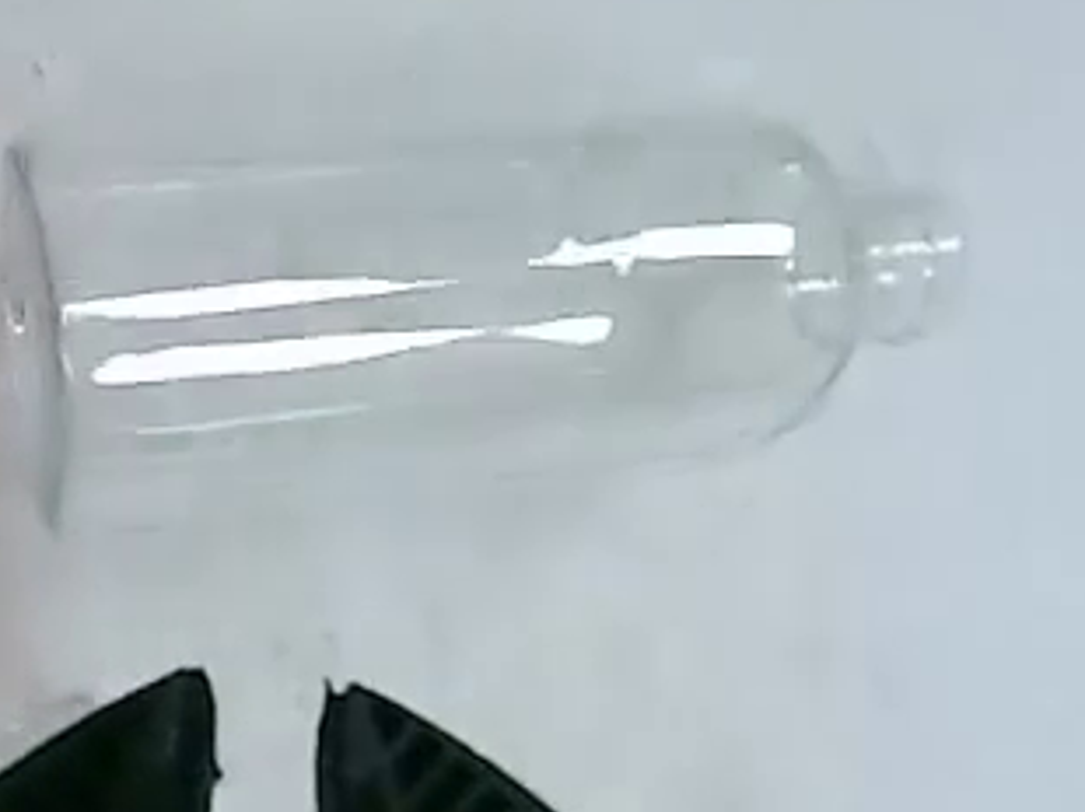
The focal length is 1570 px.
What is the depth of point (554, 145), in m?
0.236
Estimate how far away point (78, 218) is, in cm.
20.8
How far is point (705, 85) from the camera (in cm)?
24.8
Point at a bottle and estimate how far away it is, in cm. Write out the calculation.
Position in the image: (309, 327)
Opposite edges: (476, 147), (490, 476)
Size in pixels = sqrt((490 - 476)^2 + (476 - 147)^2) = 329 px
Physical size: about 4.9 cm
Depth = focal length * physical size / size in pixels = 1570 * 4.9 / 329 = 23.4 cm
